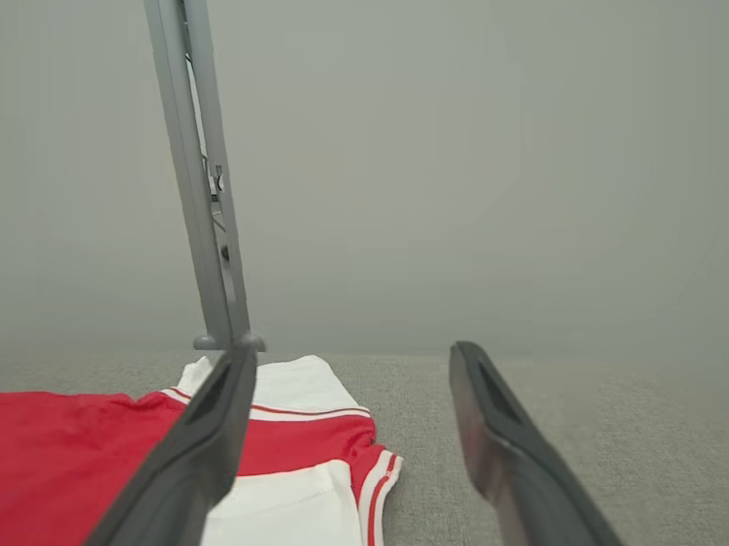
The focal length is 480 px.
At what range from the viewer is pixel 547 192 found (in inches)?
24.90

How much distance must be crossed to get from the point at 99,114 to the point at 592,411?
2.241 ft

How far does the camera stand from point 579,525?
0.210 feet

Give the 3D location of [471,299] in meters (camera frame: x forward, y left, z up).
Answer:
(0.690, -0.153, -0.038)

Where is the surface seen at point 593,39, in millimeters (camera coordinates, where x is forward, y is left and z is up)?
(574, -262, 267)

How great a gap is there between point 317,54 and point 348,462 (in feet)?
1.683

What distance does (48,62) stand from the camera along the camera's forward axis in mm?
631

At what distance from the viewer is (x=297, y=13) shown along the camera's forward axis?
602mm

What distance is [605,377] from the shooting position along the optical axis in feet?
1.348

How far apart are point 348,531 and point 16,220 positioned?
74.0 cm

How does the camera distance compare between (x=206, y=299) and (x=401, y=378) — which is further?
(x=206, y=299)

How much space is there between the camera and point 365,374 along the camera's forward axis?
408mm

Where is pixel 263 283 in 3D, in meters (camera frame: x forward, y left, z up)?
(0.722, 0.153, -0.016)

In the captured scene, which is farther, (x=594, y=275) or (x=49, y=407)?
(x=594, y=275)

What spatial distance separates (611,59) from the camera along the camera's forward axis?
57.8 cm

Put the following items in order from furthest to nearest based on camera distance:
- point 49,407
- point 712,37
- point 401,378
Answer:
point 712,37 > point 401,378 > point 49,407

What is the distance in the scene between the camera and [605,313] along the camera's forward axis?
672mm

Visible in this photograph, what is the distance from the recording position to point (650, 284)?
2.138 ft

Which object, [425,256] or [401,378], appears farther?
[425,256]

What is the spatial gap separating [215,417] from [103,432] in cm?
27.2

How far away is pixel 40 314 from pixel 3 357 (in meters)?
0.368

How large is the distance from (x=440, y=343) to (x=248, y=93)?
43.7 centimetres

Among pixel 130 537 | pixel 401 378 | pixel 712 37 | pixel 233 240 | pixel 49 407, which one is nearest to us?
pixel 130 537
